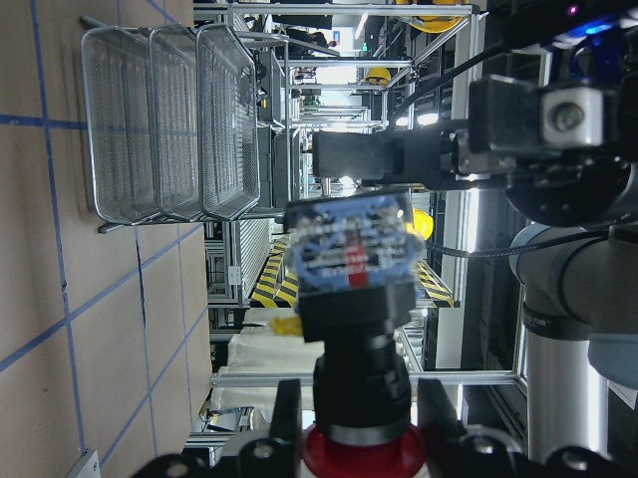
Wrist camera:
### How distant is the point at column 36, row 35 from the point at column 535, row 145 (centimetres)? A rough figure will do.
About 57 centimetres

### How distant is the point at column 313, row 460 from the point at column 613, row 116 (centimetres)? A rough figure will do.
About 13 centimetres

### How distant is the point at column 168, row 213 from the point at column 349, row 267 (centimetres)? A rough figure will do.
About 61 centimetres

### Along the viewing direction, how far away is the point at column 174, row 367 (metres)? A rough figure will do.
About 1.02 metres

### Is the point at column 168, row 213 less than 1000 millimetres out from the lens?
Yes

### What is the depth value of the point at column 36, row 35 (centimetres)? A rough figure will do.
About 51 centimetres

